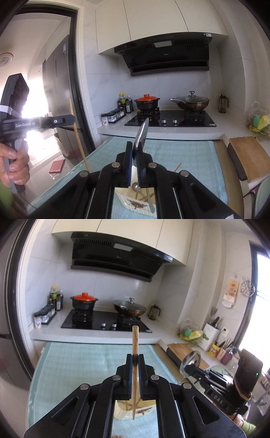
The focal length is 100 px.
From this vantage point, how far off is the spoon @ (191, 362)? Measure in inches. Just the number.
6.9

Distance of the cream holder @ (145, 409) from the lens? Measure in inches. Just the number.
10.1

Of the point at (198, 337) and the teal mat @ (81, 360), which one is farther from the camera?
point at (198, 337)

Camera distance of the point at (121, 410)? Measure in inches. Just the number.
9.1

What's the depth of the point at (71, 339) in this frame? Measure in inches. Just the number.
22.5

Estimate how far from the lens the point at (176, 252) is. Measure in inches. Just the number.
27.7

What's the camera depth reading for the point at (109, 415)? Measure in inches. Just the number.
1.7

